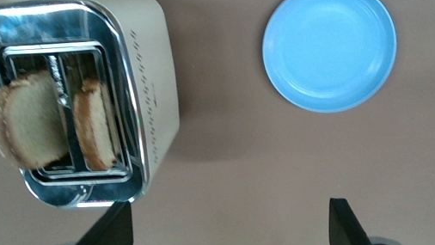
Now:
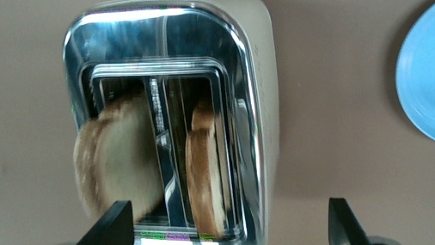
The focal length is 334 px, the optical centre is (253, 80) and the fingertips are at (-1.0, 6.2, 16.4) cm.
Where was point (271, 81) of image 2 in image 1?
[159, 60]
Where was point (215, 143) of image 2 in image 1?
[101, 101]
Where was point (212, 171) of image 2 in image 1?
[96, 118]
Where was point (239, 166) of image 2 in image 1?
[122, 119]
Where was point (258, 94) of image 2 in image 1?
[132, 65]
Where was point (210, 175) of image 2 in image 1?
[92, 119]
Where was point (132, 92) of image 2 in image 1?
[41, 67]
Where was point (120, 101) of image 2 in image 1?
[29, 73]
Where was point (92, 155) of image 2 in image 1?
[3, 109]
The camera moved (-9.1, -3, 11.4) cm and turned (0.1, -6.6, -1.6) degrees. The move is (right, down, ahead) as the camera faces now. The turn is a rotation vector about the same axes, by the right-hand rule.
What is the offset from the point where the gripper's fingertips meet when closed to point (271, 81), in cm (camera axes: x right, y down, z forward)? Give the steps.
Match in image 1: (159, 60)
Lens distortion: small
Without the rotation = (159, 60) rotated by (-0.1, 6.6, 1.6) degrees = (200, 59)
Disparity in x = 200 - 271 = -71 px
Pixels from centre = 200 - 253 = -53 px
Depth = (focal length · move right - pixels from centre · move ahead) / disparity = (334 · (-9.1) - (-53) · 11.4) / (-71) = (-3039.4 - (-604.2)) / (-71) = -2435.2 / (-71) = 34.3 cm
Right of the camera = (x - centre x) · depth / focal length = (271 - 253) · 34.3 / 334 = 1.8 cm
Down from the camera = (y - centre y) · depth / focal length = (81 - 80) · 34.3 / 334 = 0.1 cm
Offset = (right, down, depth) - fingertips = (1.8, 0.1, 34.3) - (-1.0, 6.2, 16.4) = (2.8, -6.1, 17.9) cm
Between the fingers? no
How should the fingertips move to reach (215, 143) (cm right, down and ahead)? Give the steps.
Match in image 1: (101, 101)
Lens distortion: small
Without the rotation = (101, 101) rotated by (-0.1, 6.6, 1.6) degrees = (145, 97)
Disparity in x = 145 - 215 = -70 px
Pixels from centre = 145 - 253 = -108 px
Depth = (focal length · move right - pixels from centre · move ahead) / disparity = (334 · (-9.1) - (-108) · 11.4) / (-70) = (-3039.4 - (-1231.2)) / (-70) = -1808.2 / (-70) = 25.8 cm
Right of the camera = (x - centre x) · depth / focal length = (215 - 253) · 25.8 / 334 = -2.9 cm
Down from the camera = (y - centre y) · depth / focal length = (143 - 80) · 25.8 / 334 = 4.9 cm
Offset = (right, down, depth) - fingertips = (-2.9, 4.9, 25.8) - (-1.0, 6.2, 16.4) = (-1.9, -1.3, 9.4) cm
Between the fingers? no
